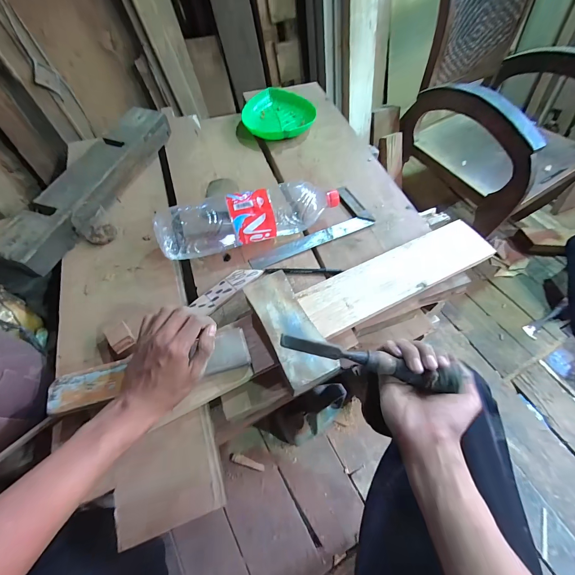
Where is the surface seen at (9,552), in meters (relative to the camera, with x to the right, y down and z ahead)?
(-0.201, 0.192, 0.207)

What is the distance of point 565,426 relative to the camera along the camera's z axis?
3.150 feet

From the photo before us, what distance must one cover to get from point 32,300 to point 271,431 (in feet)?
2.55

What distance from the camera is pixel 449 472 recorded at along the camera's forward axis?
268mm

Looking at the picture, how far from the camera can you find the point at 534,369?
3.461 feet

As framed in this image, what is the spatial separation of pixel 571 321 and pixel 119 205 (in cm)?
159.6

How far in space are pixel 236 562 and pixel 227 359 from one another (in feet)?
2.73

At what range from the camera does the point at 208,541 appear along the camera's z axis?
2.754 feet

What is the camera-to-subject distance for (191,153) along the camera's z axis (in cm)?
66.9

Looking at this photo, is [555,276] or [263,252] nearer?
[263,252]

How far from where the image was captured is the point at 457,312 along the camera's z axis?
119.2 cm

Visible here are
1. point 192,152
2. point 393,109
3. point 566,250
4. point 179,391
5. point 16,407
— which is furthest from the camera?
point 566,250

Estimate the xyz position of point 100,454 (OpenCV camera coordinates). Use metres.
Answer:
(-0.177, 0.158, 0.270)

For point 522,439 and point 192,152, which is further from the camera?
point 522,439

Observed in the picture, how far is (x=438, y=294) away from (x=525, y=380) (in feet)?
2.94

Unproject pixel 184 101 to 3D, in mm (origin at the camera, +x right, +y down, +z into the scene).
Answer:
(-282, -512, 786)

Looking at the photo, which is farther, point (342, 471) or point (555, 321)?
point (555, 321)

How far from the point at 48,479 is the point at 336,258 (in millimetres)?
449

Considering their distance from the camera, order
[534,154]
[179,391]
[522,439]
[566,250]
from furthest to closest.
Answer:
[566,250]
[522,439]
[534,154]
[179,391]

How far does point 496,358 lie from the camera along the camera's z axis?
1.09 m

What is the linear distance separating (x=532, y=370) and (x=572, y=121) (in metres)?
1.44

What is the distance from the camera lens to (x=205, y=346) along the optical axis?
34.8cm

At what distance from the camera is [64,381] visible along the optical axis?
1.187 feet
